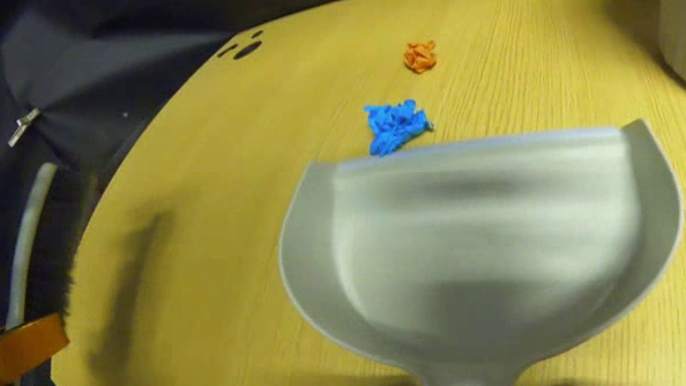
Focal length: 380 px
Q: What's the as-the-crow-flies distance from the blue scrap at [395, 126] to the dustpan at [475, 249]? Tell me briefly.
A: 0.113 m
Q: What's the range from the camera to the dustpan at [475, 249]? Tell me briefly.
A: 0.170 m, roughly.
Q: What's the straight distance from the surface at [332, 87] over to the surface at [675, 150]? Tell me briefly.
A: They're about 0.295 m apart.
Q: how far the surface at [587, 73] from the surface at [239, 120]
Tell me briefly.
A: Just about 0.338 m.
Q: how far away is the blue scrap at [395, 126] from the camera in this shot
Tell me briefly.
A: Depth: 0.242 m.
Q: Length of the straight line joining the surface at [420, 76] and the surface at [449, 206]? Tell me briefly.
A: Around 0.160 m.
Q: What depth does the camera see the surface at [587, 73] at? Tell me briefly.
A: Looks like 0.224 m.
